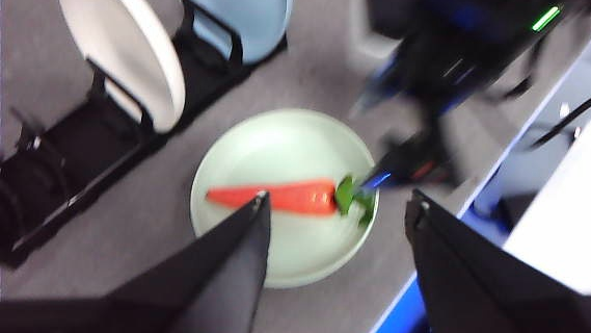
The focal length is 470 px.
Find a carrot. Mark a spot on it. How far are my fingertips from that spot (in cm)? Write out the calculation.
Where the fingertips would meet: pixel (339, 206), depth ≈ 13.3 cm
Carrot: pixel (310, 196), depth ≈ 49.0 cm
Forward = object depth − fingertip depth = 49.0 − 13.3 = 35.7 cm
Right of the fingertips ≈ -3.1 cm
Down from the fingertips ≈ 6.2 cm
Straight-line distance = √(forward² + right² + down²) = √(35.7² + (-3.1)² + 6.2²) = 36.4 cm
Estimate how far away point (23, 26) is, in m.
0.664
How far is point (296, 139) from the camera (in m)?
0.549
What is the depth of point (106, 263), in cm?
48.8
